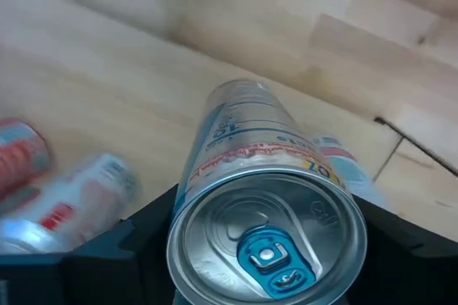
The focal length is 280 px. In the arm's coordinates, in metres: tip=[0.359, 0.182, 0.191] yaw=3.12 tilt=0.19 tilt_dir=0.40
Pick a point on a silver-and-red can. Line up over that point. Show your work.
Silver-and-red can: pixel (7, 149)
Where the gripper would land: (258, 199)
Offset right in the image ~ -0.219 m
Offset up in the image ~ -0.033 m (measured parallel to the ground, though from here the point appears above the landing spot)
Image right, in the arm's axes = (cos(yaw), sin(yaw)) = (cos(3.12), sin(3.12)) = (-1.000, 0.022)
Image up, in the arm's axes = (-sin(yaw), cos(yaw)) = (-0.022, -1.000)
Move = offset right * image right + offset up * image up = -0.219 * (-1.000, 0.022) + (-0.033) * (-0.022, -1.000) = (0.220, 0.028) m
Target = tip + move = (0.359, 0.182) + (0.220, 0.028) = (0.579, 0.210) m
Distance to move = sqrt(0.220**2 + 0.028**2) = 0.222 m
Lined up to begin with (within 0.02 m)? 0.222 >= 0.02, so no
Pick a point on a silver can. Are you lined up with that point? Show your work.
Silver can: pixel (266, 240)
Where the gripper would land: (258, 199)
Offset right in the image ~ 0.005 m
Offset up in the image ~ 0.014 m (measured parallel to the ground, though from here the point appears below the landing spot)
Image right, in the arm's axes = (cos(yaw), sin(yaw)) = (cos(3.12), sin(3.12)) = (-1.000, 0.022)
Image up, in the arm's axes = (-sin(yaw), cos(yaw)) = (-0.022, -1.000)
Move = offset right * image right + offset up * image up = 0.005 * (-1.000, 0.022) + 0.014 * (-0.022, -1.000) = (-0.005, -0.014) m
Target = tip + move = (0.359, 0.182) + (-0.005, -0.014) = (0.354, 0.168) m
Distance to move = sqrt((-0.005)**2 + (-0.014)**2) = 0.015 m
Lined up (within 0.02 m)? 0.015 < 0.02, so yes
